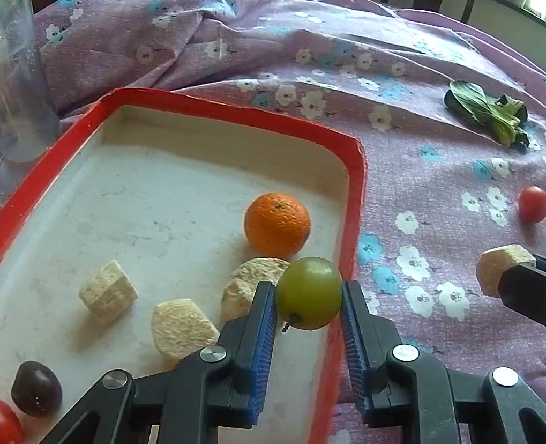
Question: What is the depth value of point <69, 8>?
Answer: 244 mm

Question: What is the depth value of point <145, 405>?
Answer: 69 mm

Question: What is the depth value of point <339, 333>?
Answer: 145 mm

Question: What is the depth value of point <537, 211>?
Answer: 217 mm

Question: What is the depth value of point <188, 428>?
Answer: 59 mm

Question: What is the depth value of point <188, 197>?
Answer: 211 mm

